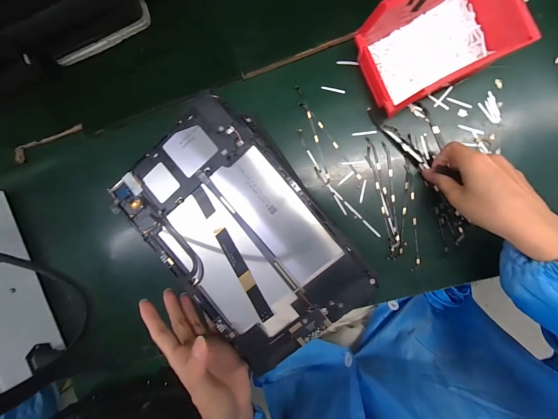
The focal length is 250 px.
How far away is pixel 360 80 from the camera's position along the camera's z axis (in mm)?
335

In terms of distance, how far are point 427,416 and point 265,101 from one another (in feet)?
1.284

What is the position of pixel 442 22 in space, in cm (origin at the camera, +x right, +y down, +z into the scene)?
(18.9, -21.7, 29.4)

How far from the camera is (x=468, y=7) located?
29.3 centimetres

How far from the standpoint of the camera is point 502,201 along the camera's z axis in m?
0.245

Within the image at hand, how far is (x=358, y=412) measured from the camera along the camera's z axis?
27.6 centimetres

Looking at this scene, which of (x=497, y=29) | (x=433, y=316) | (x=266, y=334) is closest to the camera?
(x=266, y=334)

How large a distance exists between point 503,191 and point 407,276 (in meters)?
0.154

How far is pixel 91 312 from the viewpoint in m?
0.515

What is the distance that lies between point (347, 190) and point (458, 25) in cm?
22.5

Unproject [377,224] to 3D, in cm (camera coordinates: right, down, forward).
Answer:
(13.4, 2.1, 34.7)

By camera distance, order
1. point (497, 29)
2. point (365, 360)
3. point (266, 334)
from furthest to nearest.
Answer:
point (365, 360)
point (497, 29)
point (266, 334)

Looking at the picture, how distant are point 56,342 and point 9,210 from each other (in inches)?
9.14

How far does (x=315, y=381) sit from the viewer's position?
0.377m

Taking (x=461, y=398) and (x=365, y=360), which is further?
(x=365, y=360)

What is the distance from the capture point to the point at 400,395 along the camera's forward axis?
275mm

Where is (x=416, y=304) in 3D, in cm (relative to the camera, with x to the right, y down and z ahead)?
(25.6, 17.7, 47.3)

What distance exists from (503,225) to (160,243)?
0.336 meters

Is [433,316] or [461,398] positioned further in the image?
[433,316]

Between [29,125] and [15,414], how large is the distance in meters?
0.822

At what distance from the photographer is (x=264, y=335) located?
24.8 cm

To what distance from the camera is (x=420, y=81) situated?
30.9 cm
